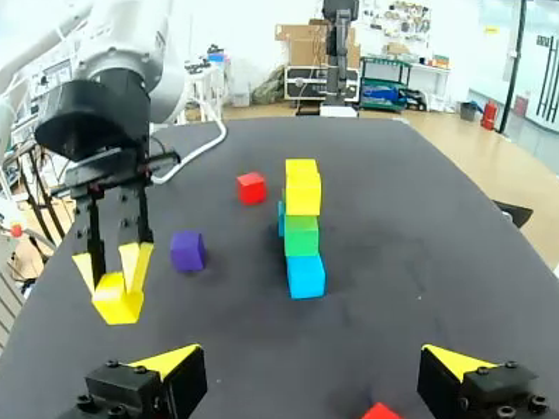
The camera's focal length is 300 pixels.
Query: Along the viewing direction, how far away is the spot at pixel (304, 80) in m? Leave out the unit.
Result: 3.734
Query: Along the viewing direction, how far away is the spot at pixel (435, 166) in m? Leave out the unit.
Result: 0.508
Query: Along the viewing direction, how far away is the spot at pixel (199, 291) in m? Leave out the unit.
Result: 0.276
